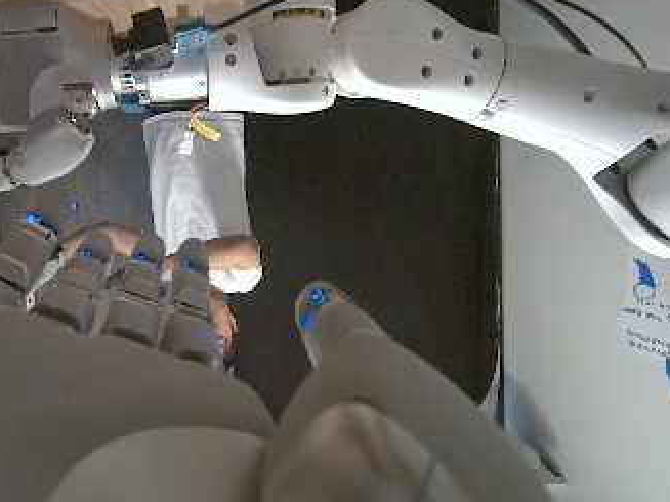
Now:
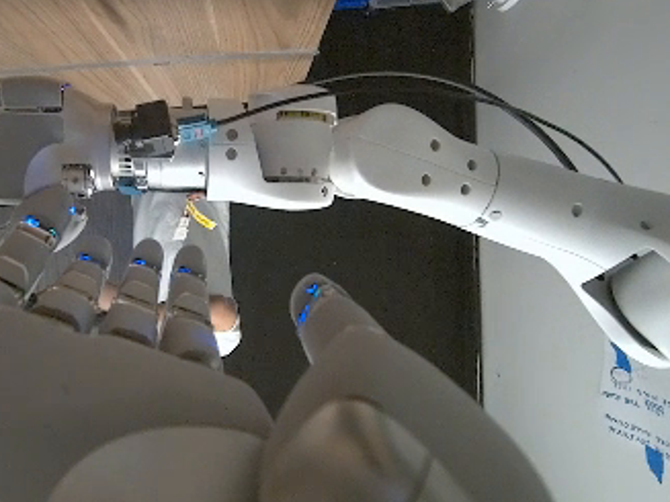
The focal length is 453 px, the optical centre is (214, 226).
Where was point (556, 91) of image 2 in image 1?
[586, 1]
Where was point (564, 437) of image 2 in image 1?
[583, 355]
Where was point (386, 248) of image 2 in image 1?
[404, 181]
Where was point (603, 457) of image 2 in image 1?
[622, 372]
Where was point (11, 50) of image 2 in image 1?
out of view
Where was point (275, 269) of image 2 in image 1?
[292, 207]
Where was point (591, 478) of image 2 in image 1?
[609, 392]
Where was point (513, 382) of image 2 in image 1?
[533, 305]
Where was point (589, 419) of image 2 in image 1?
[609, 336]
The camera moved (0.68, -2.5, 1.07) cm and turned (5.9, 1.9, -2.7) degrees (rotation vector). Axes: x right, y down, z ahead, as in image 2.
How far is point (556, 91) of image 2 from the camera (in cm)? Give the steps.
Match in image 1: (586, 1)
Lens distortion: small, but non-square pixels can throw off triangulation
Depth ~ 132.6 cm
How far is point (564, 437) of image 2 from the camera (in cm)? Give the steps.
Match in image 1: (583, 355)
Lens distortion: small, but non-square pixels can throw off triangulation
Depth ~ 126.8 cm
